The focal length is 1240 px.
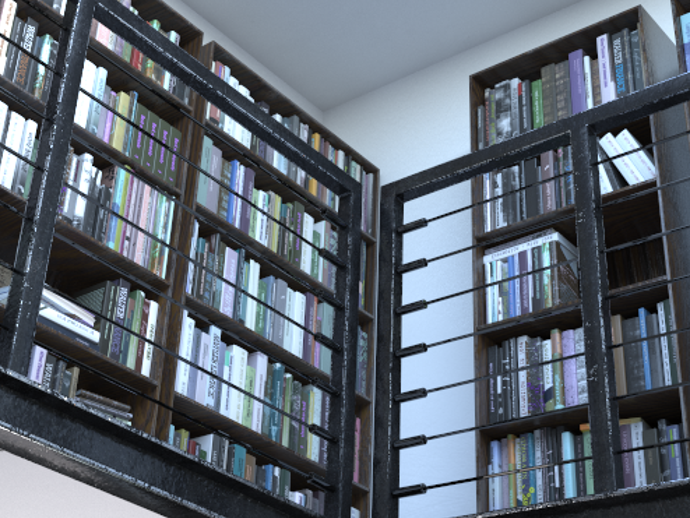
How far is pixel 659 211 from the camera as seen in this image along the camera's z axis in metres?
3.20

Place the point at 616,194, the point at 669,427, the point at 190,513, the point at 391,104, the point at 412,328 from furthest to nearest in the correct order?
the point at 391,104 > the point at 412,328 > the point at 616,194 > the point at 669,427 > the point at 190,513

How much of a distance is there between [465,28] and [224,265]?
51.4 inches

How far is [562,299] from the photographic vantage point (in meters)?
3.34

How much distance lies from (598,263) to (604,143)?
1.06 meters

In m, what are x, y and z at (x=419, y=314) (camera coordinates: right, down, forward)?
(0.23, 0.17, 3.94)

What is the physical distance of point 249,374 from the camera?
346cm

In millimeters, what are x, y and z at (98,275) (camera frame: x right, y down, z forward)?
(-648, 45, 3214)

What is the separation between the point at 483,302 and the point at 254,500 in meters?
1.32

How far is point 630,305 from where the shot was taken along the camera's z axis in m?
3.23

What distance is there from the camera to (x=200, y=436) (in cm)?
340

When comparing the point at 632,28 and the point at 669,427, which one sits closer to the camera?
the point at 669,427

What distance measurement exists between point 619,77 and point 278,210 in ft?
3.48

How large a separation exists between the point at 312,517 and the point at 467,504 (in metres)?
1.22

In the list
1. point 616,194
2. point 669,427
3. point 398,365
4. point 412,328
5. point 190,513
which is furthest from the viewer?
point 412,328

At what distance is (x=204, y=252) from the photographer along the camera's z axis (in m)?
3.43

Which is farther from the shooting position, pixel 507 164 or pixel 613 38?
pixel 613 38

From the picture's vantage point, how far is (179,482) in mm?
2165

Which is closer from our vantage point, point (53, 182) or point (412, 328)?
point (53, 182)

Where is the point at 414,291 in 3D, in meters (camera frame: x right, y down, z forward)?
(0.22, 0.10, 4.00)

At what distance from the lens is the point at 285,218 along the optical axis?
379cm

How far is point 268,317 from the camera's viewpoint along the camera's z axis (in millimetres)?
3587

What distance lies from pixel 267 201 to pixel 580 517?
5.72 ft
